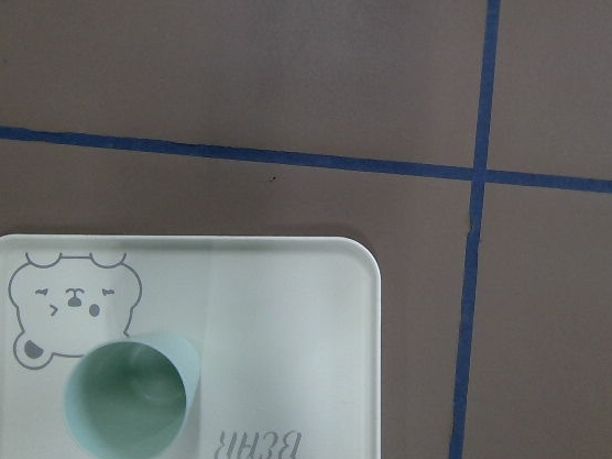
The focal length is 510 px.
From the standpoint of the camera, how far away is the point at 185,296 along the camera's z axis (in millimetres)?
392

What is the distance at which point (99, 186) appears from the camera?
1.297 ft

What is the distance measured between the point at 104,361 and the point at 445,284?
254mm

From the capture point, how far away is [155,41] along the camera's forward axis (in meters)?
0.398

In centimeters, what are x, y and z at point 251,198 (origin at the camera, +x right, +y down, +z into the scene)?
(-4.2, -2.4, 39.5)

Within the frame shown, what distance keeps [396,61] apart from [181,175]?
0.192 metres

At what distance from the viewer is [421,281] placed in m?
0.393

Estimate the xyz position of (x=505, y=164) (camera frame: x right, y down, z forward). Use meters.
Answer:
(0.155, -0.051, 0.396)

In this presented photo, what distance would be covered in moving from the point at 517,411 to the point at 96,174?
1.221ft

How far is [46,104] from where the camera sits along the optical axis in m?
0.397

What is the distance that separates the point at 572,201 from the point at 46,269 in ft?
1.345

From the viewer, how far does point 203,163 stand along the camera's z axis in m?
0.396

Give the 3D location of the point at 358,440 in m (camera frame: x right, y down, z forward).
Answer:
(0.039, 0.160, 0.389)

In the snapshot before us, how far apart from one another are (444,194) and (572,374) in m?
0.169

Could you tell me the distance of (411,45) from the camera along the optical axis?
0.397 metres

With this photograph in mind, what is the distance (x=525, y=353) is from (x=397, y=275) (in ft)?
0.374

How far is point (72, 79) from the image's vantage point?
1.303 feet

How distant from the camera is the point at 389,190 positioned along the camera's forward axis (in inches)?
15.55
